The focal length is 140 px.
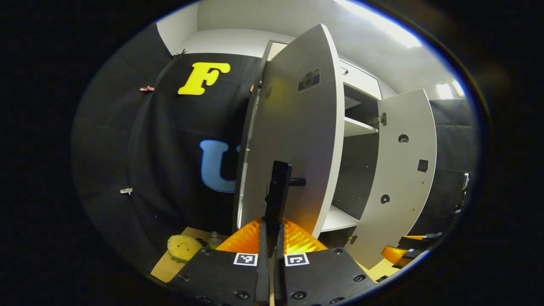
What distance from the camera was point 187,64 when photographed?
1.919 ft

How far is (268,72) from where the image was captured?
0.32 m

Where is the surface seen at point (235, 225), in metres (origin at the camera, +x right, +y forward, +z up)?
(-0.103, 0.338, -0.234)

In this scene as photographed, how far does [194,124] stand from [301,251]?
2.551 ft

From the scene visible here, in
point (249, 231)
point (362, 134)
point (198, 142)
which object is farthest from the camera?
point (198, 142)

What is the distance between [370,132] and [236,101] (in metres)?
0.71

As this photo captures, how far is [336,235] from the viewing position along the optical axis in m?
0.53

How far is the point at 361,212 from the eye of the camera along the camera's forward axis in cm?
44.2

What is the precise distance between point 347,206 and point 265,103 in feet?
2.11

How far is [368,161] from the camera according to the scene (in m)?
0.48

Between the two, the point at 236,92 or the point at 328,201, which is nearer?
the point at 328,201

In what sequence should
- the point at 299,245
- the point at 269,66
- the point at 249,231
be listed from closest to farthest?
the point at 299,245 → the point at 249,231 → the point at 269,66

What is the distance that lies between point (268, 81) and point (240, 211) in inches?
15.67

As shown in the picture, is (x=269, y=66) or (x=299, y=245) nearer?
(x=299, y=245)

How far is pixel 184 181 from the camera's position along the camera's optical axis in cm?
66.0

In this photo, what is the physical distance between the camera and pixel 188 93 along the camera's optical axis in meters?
0.62

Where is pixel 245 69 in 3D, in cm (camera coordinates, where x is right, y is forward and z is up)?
(-16.1, 70.2, 62.2)

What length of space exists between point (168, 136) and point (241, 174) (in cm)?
60.0

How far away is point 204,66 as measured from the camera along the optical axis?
2.051 ft

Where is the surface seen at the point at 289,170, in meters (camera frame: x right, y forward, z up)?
(0.016, 0.115, -0.015)

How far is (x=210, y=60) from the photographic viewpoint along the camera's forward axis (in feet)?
2.08

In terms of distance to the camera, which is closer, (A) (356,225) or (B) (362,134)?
(A) (356,225)

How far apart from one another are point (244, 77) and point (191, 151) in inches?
23.31
